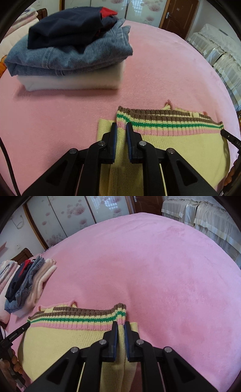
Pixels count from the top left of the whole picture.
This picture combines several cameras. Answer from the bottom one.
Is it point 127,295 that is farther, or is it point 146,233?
point 146,233

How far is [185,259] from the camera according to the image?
15.6 centimetres

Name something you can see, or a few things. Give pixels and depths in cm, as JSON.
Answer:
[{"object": "pink bed", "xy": [165, 271], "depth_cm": 15.3}]

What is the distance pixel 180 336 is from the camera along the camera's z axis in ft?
0.30

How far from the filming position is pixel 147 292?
0.14 m

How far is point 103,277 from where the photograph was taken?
0.19 m

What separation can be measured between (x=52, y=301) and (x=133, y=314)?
0.21 meters

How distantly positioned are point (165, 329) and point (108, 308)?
0.09m

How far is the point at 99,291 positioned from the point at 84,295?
0.03 m

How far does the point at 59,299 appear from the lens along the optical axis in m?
0.19

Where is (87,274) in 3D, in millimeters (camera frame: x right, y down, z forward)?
(-83, -60, 209)

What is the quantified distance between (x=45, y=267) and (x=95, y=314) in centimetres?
36.8

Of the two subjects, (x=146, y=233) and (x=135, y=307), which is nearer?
(x=135, y=307)

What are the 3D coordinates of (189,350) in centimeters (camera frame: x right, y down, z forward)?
(8.5, 6.4, 7.9)

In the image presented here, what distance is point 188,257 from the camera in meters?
0.16

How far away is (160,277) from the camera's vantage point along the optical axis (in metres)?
0.15

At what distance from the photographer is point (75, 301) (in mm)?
172
